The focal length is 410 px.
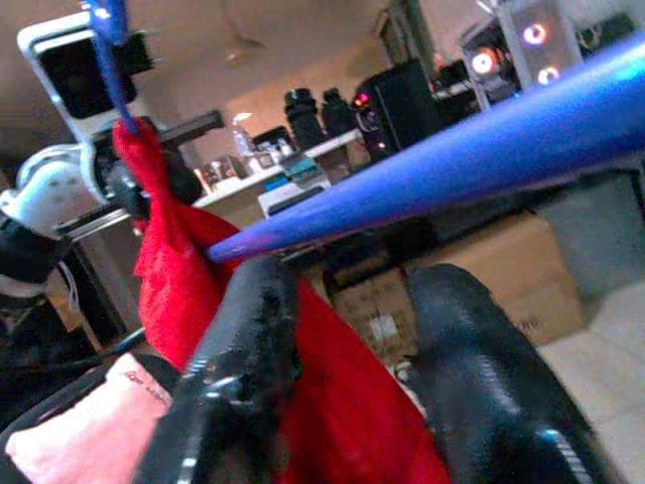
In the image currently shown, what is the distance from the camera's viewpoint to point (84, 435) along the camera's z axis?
30.37 inches

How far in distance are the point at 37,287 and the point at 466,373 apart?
0.369 metres

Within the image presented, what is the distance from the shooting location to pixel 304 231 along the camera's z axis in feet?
0.294

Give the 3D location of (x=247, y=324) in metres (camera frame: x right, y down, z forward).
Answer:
(-0.013, 0.015, 0.067)

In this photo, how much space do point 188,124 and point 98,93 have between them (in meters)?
0.055

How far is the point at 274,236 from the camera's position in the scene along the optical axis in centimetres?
10.1

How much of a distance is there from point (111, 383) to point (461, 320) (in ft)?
3.195

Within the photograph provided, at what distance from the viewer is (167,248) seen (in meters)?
0.188

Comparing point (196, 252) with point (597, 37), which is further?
point (597, 37)

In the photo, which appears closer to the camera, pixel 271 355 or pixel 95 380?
pixel 271 355

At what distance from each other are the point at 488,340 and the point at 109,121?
0.264 m

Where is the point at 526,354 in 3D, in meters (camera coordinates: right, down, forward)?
(0.034, 0.020, 0.067)

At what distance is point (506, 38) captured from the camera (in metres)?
1.214

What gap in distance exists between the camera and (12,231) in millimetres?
302

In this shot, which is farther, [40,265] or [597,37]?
[597,37]

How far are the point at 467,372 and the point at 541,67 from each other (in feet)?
4.623

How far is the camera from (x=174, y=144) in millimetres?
270

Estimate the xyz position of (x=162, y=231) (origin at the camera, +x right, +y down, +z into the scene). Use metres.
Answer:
(-0.076, -0.002, 0.190)

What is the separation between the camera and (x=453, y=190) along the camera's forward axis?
0.068 meters

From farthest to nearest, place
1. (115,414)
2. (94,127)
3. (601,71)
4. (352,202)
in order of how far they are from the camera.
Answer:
(115,414)
(94,127)
(352,202)
(601,71)

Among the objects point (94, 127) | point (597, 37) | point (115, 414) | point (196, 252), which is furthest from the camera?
point (597, 37)

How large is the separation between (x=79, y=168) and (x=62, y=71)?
0.297 ft

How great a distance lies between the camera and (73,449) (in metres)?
0.754
